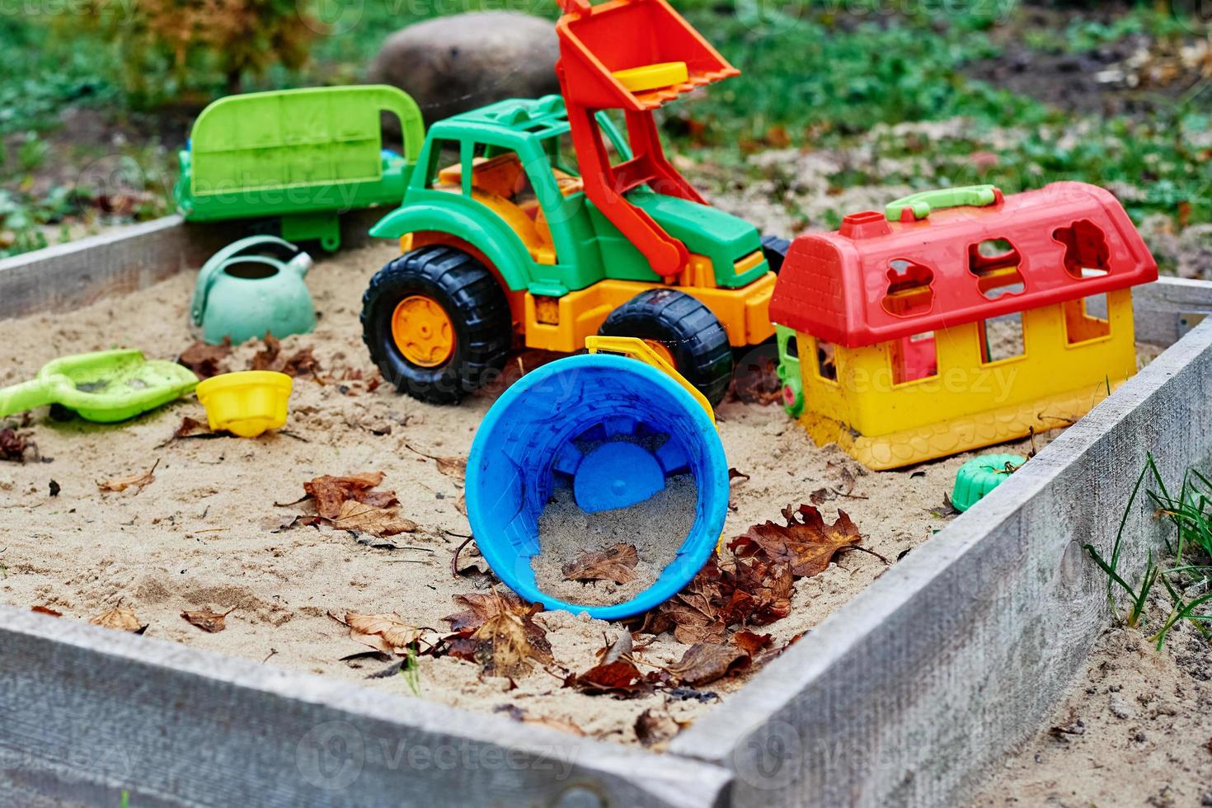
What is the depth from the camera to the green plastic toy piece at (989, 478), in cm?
298.0
